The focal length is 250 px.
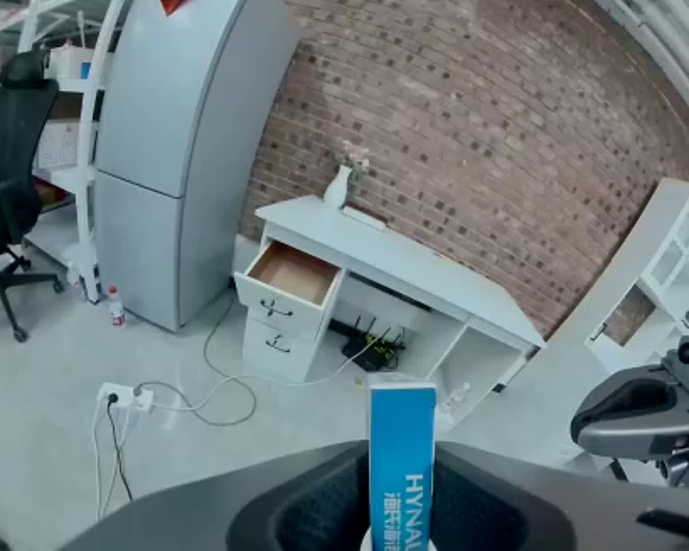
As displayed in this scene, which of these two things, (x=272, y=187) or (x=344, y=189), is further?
(x=272, y=187)

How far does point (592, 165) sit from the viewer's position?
1.062m

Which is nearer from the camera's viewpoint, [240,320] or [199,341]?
[199,341]

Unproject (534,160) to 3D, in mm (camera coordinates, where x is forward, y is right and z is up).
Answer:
(1160, 1021, 696)

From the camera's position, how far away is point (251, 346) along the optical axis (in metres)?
1.231

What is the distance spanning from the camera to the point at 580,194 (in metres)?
1.142

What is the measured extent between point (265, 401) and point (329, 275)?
2.183 feet

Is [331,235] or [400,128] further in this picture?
[400,128]

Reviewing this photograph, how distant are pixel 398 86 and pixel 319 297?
45.09 inches

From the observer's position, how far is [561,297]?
4.546 ft

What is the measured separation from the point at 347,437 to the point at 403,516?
1212 millimetres

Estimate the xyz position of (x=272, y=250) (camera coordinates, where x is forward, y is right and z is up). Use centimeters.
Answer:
(107.1, -29.7, 10.6)

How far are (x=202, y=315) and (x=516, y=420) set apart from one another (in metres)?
2.278

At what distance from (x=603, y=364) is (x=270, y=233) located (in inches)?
76.97

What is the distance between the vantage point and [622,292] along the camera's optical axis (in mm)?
987

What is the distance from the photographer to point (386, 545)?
0.061 meters

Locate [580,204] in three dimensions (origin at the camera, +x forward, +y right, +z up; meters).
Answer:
(1.162, 1.399, 0.508)

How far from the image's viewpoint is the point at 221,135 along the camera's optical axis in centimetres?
103.8

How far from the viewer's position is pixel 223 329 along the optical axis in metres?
1.425

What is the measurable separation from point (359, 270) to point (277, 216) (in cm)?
35.9

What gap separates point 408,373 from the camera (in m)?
1.368
